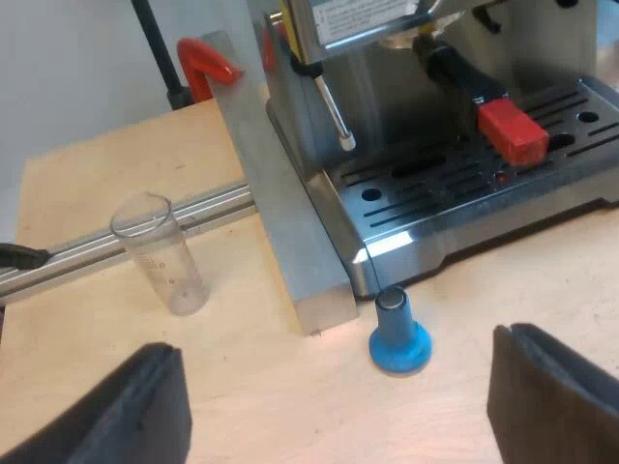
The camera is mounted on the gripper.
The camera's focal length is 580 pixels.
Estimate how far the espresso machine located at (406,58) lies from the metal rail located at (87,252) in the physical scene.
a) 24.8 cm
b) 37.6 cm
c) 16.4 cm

b

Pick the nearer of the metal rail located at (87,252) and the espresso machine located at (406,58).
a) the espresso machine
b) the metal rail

a

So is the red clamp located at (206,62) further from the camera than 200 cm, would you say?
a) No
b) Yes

a

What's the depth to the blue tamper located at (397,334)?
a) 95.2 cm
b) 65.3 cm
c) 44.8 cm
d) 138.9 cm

c

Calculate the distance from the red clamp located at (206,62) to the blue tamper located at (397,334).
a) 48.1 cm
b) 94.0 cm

a

